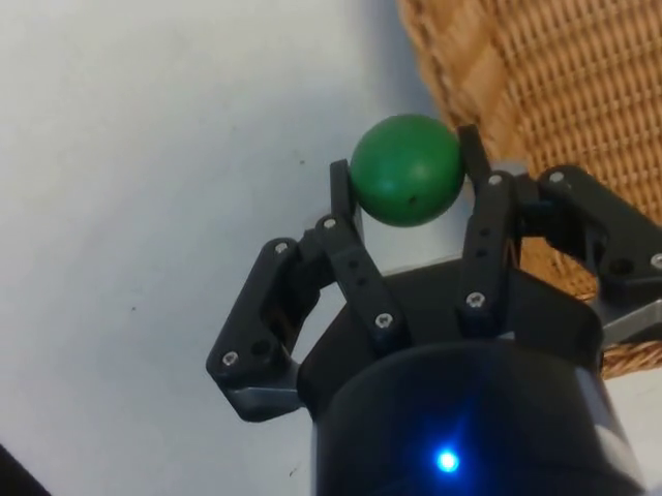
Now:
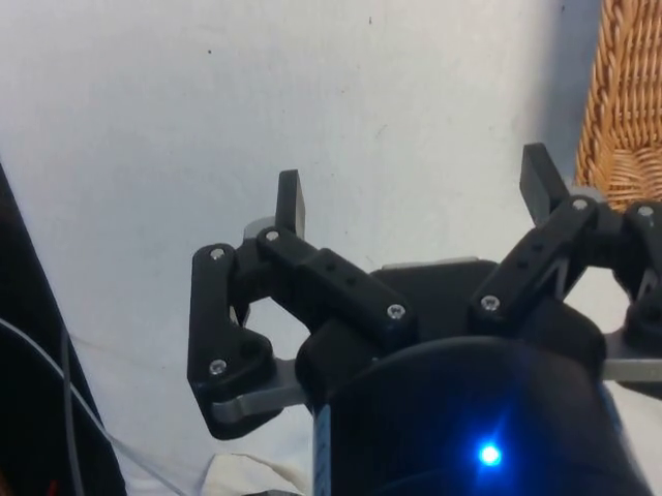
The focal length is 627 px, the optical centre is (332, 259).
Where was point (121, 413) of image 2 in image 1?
out of view
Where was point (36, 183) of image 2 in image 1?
[30, 444]
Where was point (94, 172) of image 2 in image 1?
[75, 424]
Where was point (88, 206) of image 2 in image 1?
[82, 451]
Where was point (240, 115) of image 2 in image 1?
[185, 349]
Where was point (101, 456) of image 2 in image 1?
out of view
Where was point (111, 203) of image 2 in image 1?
[100, 445]
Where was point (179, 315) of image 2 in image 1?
out of view
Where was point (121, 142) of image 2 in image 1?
[87, 396]
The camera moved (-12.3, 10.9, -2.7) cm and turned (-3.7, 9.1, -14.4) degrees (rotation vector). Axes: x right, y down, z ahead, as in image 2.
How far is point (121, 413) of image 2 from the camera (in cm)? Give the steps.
In image 1: out of view, so can't triangulate
Depth ≈ 73.3 cm
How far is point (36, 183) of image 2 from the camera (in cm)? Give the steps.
In image 1: (30, 444)
Lens distortion: small
Corrected for the turn = (30, 444) rotated by (3.7, -9.1, 14.4) degrees = (-134, 317)
Shift in x = -134 - 36 = -170 px
Pixels from centre = -134 - 332 = -466 px
Depth = (focal length * move right - pixels from centre * move ahead) / shift = (627 * (-12.3) - (-466) * (-2.7)) / (-170) = (-7712.1 - 1258.2) / (-170) = -8970.3 / (-170) = 52.8 cm
